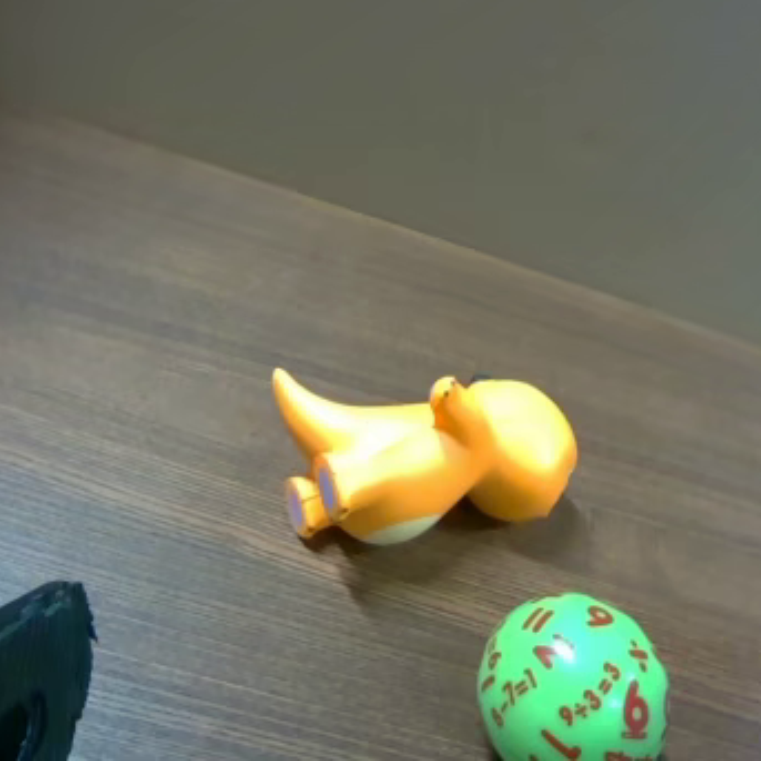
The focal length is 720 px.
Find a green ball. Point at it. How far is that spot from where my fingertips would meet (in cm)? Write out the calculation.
Where the fingertips would meet: at (435, 618), depth ≈ 9.5 cm
Green ball: at (569, 668), depth ≈ 22.8 cm
Ahead = object depth - fingertip depth = 22.8 - 9.5 = 13.3 cm
Right of the fingertips ≈ 4.1 cm
Down from the fingertips ≈ 6.3 cm
Total distance = √(ahead² + right² + down²) = √(13.3² + 4.1² + 6.3²) = 15.3 cm
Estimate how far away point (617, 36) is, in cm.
52.8
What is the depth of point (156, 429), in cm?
34.8
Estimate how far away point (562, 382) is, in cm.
49.2
